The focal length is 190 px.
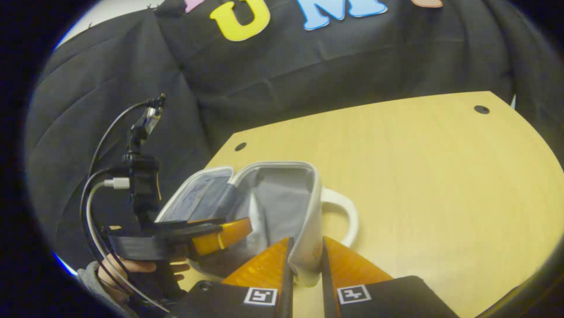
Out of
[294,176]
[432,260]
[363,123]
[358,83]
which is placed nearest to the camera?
[432,260]

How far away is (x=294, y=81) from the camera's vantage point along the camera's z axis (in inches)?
29.51

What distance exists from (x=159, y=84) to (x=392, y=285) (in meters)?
1.19

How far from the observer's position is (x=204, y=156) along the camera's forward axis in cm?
111.5

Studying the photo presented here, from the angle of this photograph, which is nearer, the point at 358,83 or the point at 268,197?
the point at 268,197

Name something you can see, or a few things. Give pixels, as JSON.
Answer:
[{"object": "suitcase", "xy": [313, 217]}]

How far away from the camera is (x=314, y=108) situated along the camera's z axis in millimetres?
795

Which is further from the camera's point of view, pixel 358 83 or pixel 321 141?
pixel 358 83

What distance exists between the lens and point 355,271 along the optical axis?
84 mm

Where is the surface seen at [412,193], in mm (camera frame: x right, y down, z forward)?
(237, 73, 276)

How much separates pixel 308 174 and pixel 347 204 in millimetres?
115

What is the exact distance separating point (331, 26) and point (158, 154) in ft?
3.50

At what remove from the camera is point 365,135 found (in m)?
0.47

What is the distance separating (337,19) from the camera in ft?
1.63

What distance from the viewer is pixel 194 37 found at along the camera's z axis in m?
0.72

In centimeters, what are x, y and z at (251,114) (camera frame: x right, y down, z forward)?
(-16.2, -25.7, 93.6)

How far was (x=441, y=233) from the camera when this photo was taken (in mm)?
190

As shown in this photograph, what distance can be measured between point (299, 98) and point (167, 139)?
2.454ft
